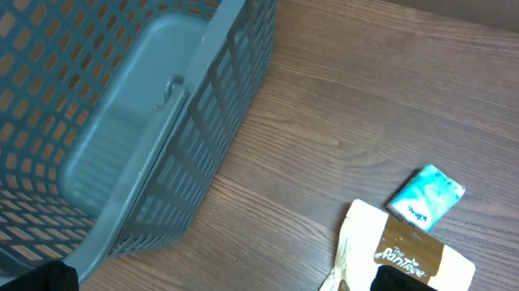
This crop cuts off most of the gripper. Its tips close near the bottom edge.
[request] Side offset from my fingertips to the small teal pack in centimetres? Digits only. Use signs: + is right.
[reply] 26
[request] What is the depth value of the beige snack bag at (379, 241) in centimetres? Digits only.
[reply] 36
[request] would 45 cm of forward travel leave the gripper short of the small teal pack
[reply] No.
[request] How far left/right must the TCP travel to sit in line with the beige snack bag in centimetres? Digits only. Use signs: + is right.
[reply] 18
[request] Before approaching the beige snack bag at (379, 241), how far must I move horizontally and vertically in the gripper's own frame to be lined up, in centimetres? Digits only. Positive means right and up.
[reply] [18, -16]
